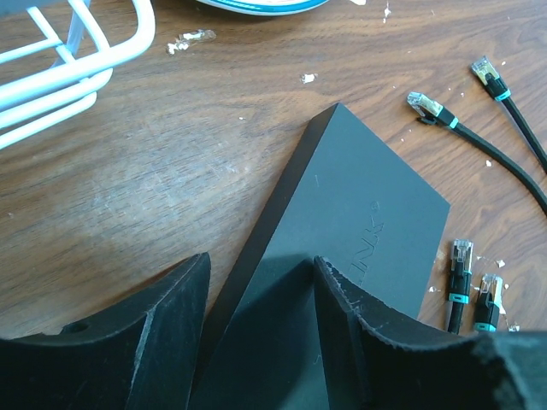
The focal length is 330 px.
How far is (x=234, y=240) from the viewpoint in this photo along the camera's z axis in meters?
0.16

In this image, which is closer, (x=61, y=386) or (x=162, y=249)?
(x=61, y=386)

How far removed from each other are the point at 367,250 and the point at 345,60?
0.12 meters

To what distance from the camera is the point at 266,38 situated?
0.602ft

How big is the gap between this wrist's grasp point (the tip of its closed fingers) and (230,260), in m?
0.02

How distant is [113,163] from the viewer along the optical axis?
0.457ft

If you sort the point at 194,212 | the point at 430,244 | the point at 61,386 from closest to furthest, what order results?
the point at 61,386 → the point at 194,212 → the point at 430,244

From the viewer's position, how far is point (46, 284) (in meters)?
0.12

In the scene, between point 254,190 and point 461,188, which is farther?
point 461,188

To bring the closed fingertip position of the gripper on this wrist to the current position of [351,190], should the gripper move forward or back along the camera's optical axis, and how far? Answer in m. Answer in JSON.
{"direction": "forward", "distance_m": 0.020}

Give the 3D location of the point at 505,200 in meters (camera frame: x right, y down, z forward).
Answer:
(0.194, -0.006, 0.282)

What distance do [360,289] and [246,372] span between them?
61 mm

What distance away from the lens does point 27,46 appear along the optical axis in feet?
0.41

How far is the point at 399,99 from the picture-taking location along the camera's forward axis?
0.23 metres

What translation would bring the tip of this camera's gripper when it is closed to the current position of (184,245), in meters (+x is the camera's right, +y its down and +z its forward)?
(-0.034, -0.007, 0.001)

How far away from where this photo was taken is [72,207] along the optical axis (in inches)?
5.13

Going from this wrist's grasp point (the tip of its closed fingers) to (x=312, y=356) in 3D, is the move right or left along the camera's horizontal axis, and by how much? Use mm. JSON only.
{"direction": "right", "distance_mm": 23}

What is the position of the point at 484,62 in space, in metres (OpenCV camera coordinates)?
(0.170, -0.120, 0.273)

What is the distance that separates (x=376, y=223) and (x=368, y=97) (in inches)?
3.59

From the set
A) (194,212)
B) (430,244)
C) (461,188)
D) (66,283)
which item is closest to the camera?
(66,283)

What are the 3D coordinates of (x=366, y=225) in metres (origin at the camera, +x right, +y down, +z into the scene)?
(0.044, 0.009, 0.170)

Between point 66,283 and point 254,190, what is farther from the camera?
point 254,190

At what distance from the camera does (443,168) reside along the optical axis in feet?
0.80

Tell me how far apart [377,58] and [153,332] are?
0.22 m

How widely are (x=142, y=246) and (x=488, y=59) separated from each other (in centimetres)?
32.6

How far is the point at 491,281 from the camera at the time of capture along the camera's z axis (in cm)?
25.5

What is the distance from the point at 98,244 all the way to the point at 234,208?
0.06 m
